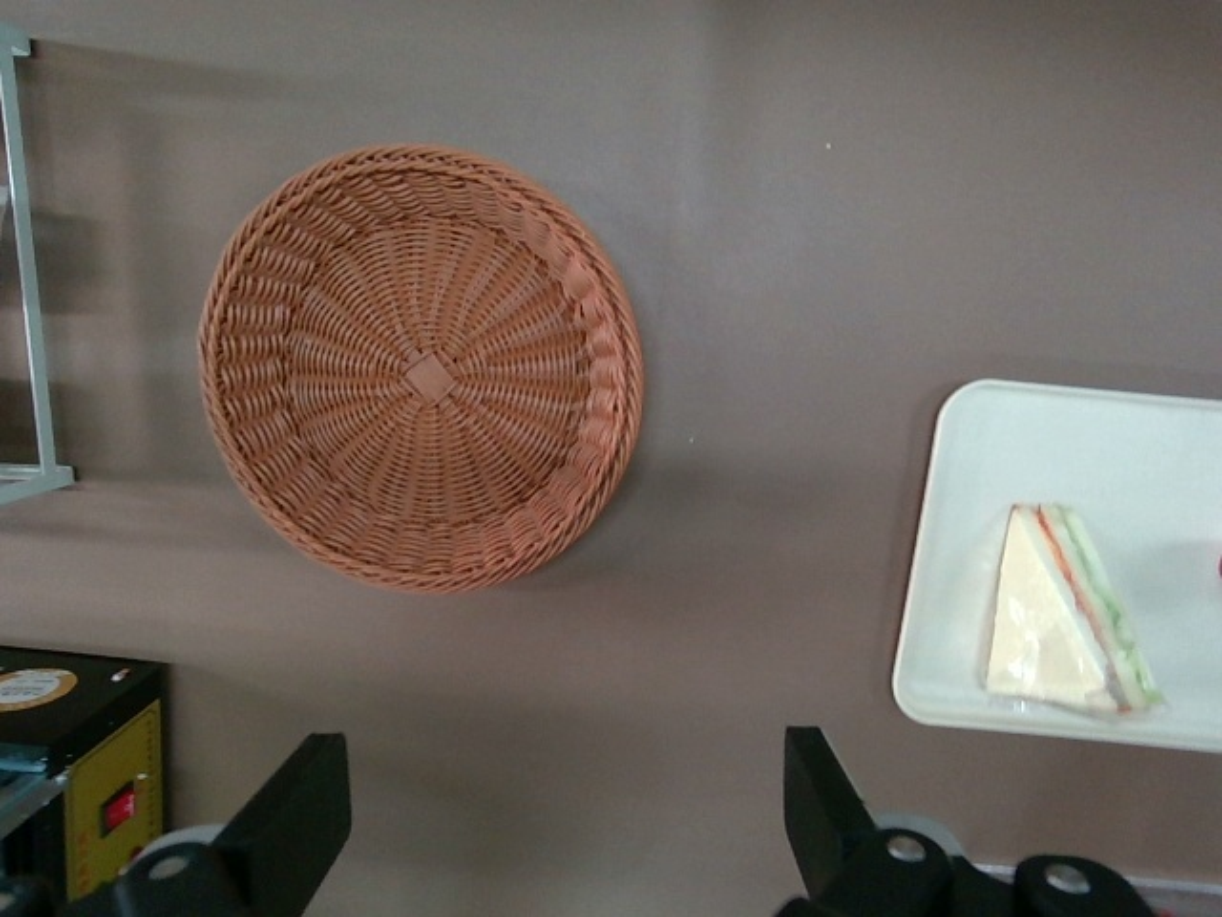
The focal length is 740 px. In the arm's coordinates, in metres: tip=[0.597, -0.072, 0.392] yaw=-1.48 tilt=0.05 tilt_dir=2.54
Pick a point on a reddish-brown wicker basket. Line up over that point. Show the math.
Reddish-brown wicker basket: at (422, 344)
Going straight down, the gripper lands at: (610, 447)
Gap right in the image: about -0.135 m
Gap up in the image: about 0.066 m
Image right, in the arm's axes = (cos(yaw), sin(yaw)) = (cos(-1.48), sin(-1.48)) = (0.091, -0.996)
Image up, in the arm's axes = (-sin(yaw), cos(yaw)) = (0.996, 0.091)
Move = gap right * image right + gap up * image up = -0.135 * (0.091, -0.996) + 0.066 * (0.996, 0.091) = (0.053, 0.140) m
Goal = tip + move = (0.597, -0.072) + (0.053, 0.140) = (0.650, 0.068) m
Length of the move = sqrt(0.053^2 + 0.140^2) = 0.150 m
Lined up before the move (within 0.02 m)? 0.150 >= 0.02, so no
